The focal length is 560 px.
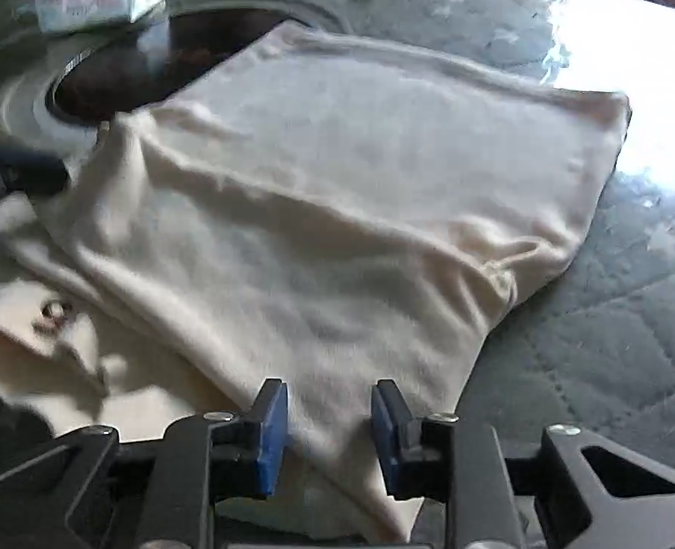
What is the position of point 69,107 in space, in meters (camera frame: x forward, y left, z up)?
(0.397, 0.217, 0.134)

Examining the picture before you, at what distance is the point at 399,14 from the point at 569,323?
0.363 meters

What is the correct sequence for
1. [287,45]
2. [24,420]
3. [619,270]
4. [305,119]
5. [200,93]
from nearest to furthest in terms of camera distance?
[24,420], [619,270], [305,119], [200,93], [287,45]

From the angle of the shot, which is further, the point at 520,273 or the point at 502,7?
the point at 502,7

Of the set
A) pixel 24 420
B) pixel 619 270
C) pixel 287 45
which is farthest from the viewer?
pixel 287 45

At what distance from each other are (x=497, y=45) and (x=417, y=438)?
1.292 feet

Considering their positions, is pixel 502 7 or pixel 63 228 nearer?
pixel 63 228

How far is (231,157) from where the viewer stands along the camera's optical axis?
295 millimetres

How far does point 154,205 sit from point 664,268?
24.6 cm

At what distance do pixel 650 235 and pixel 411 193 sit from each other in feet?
0.414

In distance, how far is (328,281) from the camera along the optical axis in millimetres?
211

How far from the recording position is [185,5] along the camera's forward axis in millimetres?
542

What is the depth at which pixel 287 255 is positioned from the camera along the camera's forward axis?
22.3 centimetres

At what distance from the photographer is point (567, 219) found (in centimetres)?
23.8

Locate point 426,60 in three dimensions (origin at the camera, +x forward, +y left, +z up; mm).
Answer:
(368, -63, 151)

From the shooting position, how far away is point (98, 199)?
24.4cm

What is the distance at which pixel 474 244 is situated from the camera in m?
0.229

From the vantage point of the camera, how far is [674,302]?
0.220m

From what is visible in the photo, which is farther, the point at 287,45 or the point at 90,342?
the point at 287,45

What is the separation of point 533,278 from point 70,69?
449 millimetres

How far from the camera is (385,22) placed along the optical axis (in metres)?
0.456

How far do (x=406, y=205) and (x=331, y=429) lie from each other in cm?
12.9

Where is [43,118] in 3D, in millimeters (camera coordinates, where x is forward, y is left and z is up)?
(386, 235, 124)
